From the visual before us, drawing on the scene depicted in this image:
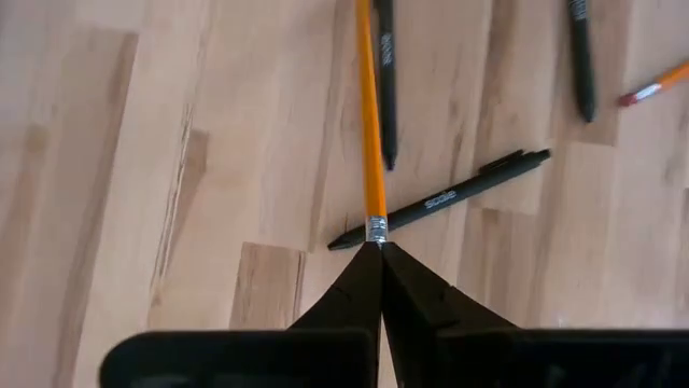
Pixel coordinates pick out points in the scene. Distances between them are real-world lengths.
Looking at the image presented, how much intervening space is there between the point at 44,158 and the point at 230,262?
0.132m

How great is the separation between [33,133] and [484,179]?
27.6cm

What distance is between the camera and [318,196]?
0.211m

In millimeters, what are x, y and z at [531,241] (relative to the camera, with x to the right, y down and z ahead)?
(109, 28, 210)

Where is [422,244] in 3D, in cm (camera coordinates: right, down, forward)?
(4.3, 2.9, 21.0)

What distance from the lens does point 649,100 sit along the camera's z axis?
0.215m

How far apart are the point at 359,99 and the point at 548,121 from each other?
11.7 centimetres

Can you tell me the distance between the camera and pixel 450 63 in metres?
0.216

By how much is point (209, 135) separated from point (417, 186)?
0.428 feet

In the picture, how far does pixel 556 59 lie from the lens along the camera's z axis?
21.6 centimetres

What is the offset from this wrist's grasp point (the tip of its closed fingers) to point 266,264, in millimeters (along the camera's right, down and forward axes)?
(-61, 23, 100)

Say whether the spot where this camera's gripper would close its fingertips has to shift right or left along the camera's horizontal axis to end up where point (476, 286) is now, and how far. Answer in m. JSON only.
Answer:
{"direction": "right", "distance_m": 0.064}

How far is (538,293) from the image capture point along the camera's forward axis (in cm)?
20.8

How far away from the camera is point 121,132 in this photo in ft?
0.699

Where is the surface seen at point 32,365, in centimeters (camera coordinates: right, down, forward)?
(-18.9, 10.1, 20.6)

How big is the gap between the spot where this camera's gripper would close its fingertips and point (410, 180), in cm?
10.9

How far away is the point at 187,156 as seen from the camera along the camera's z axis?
0.212 m

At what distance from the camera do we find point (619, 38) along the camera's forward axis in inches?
8.53

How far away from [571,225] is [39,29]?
349 mm

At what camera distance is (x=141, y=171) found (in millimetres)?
212

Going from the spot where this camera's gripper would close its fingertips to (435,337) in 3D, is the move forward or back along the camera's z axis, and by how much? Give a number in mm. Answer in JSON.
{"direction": "back", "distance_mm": 52}

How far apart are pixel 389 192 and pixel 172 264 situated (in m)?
0.137
